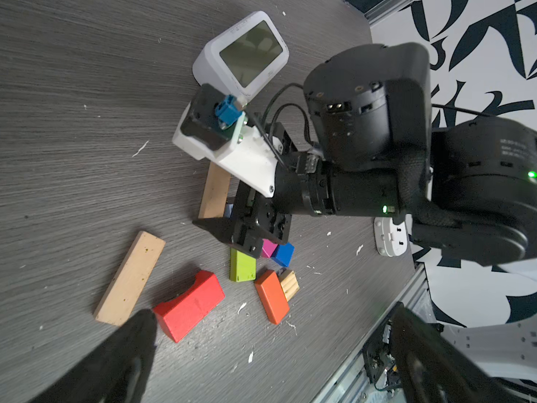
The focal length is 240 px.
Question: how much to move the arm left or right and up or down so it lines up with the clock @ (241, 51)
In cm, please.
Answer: 3.1 to the left and 9.0 up

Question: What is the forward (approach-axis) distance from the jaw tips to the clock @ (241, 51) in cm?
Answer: 27.3

